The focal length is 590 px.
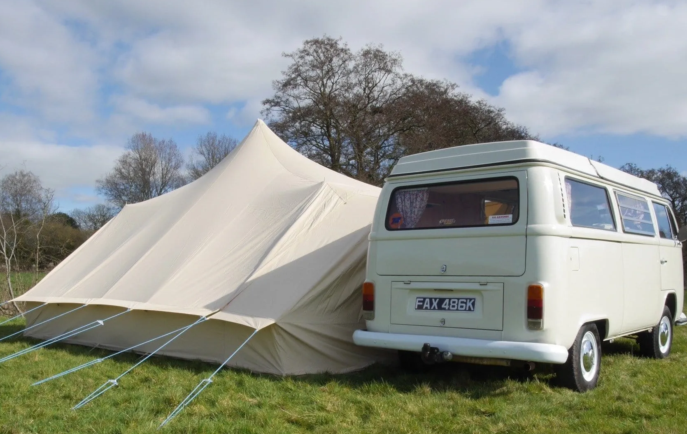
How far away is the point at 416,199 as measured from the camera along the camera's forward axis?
5.98 meters

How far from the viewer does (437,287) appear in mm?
5515

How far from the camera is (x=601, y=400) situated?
16.8 feet

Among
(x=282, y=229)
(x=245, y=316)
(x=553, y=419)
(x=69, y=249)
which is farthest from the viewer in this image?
(x=69, y=249)

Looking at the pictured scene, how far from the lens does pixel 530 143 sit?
211 inches

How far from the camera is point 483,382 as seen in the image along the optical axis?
19.0 feet

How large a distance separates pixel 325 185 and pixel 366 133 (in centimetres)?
2114

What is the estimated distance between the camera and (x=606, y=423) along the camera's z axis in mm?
4480

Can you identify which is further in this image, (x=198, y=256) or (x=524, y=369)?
(x=198, y=256)

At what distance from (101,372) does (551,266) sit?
484 cm

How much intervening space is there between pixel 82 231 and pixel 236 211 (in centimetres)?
2121

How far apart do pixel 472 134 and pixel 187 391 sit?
87.7 ft

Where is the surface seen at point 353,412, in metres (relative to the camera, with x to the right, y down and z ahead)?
(0.08, 1.61, 4.85)

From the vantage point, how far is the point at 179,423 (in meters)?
4.50

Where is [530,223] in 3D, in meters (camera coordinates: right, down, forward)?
(1.58, 0.06, 5.10)

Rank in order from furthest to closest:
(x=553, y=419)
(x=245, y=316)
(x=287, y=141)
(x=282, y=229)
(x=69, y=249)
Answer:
1. (x=287, y=141)
2. (x=69, y=249)
3. (x=282, y=229)
4. (x=245, y=316)
5. (x=553, y=419)

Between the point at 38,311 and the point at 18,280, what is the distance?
15.7 feet

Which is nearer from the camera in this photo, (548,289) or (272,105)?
(548,289)

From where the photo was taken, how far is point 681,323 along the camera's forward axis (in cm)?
844

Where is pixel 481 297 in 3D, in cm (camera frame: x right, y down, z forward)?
(121, 71, 526)

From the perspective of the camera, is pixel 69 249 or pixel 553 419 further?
pixel 69 249

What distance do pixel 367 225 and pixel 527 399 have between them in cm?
300

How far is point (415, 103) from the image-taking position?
1154 inches
